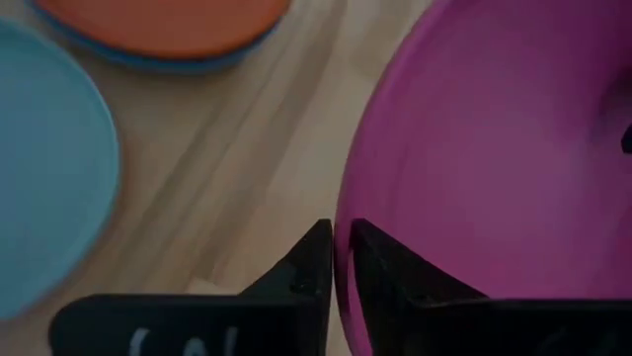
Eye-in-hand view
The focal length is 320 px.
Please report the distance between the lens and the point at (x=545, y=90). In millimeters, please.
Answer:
Its depth is about 138mm.
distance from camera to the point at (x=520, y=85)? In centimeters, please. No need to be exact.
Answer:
Close to 13cm.
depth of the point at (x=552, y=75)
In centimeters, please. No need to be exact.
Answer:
The point at (x=552, y=75) sits about 14cm away.
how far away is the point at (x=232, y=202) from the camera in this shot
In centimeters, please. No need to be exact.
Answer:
It's about 28cm away.
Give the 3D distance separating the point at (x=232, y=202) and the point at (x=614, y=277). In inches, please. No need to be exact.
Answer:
roughly 10in
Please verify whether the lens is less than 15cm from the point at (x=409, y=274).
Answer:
Yes
